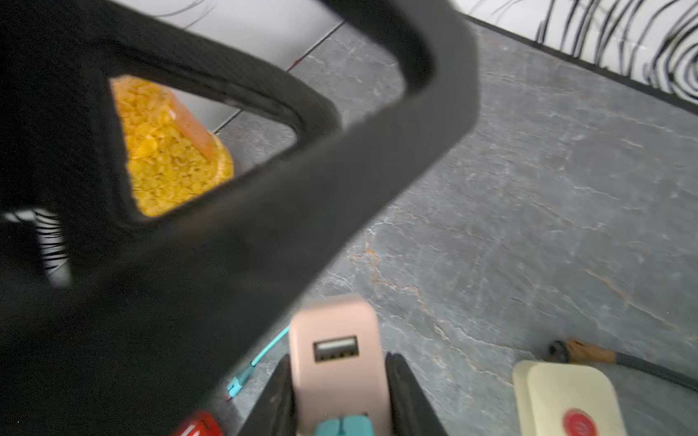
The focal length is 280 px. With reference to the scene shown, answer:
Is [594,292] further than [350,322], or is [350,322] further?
[594,292]

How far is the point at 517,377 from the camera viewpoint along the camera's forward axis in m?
0.20

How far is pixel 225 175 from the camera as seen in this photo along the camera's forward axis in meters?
0.30

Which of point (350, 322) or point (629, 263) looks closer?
point (350, 322)

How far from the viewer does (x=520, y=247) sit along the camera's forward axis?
0.24 metres

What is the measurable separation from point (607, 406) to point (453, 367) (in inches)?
3.39

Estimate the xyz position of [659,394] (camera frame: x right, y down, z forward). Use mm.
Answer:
(202, 107, 190)

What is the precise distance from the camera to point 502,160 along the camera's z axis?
0.891 feet

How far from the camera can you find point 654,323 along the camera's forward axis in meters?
0.20

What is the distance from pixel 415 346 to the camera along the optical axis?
227 mm

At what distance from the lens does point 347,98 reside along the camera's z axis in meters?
0.34

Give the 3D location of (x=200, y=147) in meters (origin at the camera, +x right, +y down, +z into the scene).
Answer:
(-0.149, -0.066, 0.271)

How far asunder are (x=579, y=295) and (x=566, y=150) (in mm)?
126

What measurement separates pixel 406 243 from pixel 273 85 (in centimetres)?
20.6

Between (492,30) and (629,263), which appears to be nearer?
(629,263)

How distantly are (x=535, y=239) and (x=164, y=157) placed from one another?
32.3 cm

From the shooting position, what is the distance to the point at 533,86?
0.972ft

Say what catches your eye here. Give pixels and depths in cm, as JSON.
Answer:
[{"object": "pink USB charger", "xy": [334, 375], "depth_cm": 7.9}]
